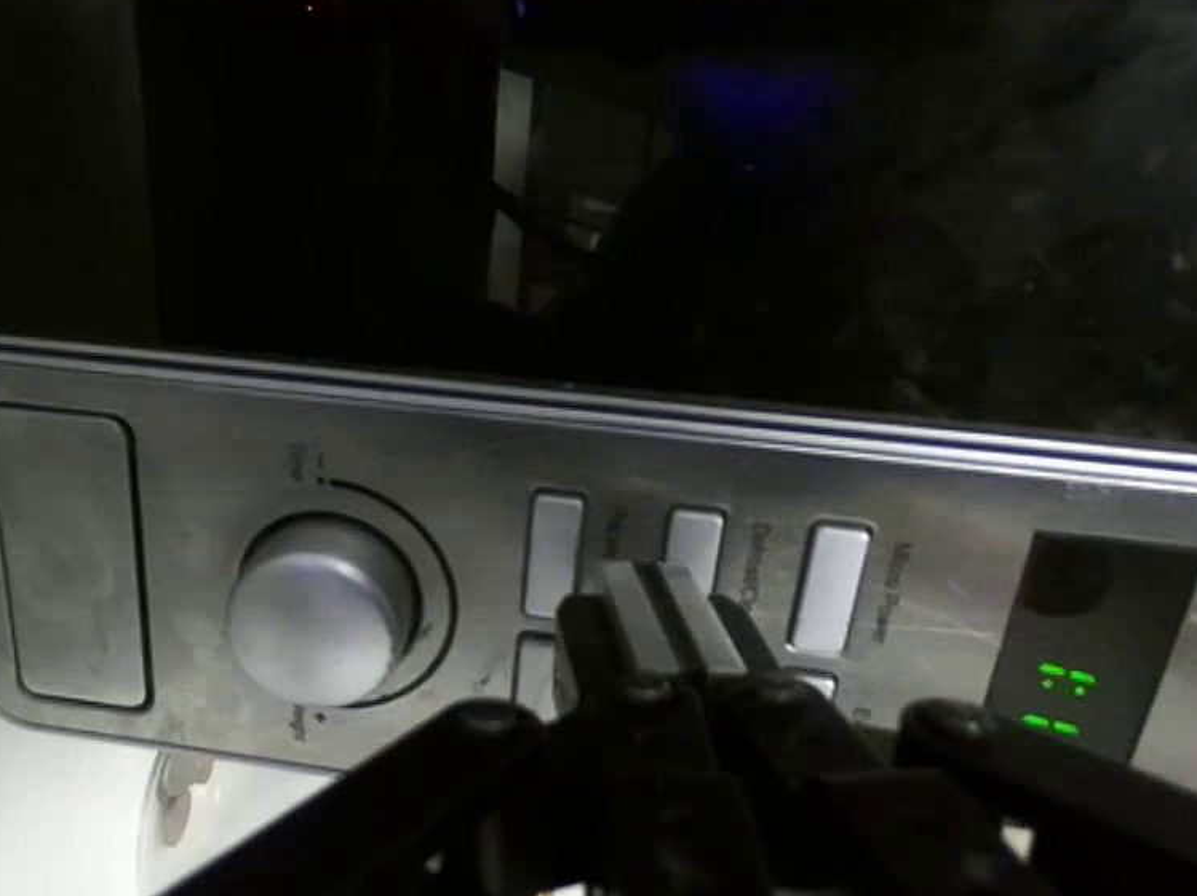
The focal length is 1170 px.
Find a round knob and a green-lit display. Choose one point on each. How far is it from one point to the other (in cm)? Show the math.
Round knob: at (323, 606), depth ≈ 19.4 cm
Green-lit display: at (1098, 647), depth ≈ 17.9 cm
Difference in the image plane ≈ 12.0 cm
Depth difference = 19.4 - 17.9 = 1.5 cm
Straight-line distance = √(difference in the image plane² + depth difference²) = √(12.0² + 1.5²) = 12.1 cm
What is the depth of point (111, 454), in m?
0.21
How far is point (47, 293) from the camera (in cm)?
19.7
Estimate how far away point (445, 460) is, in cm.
19.1
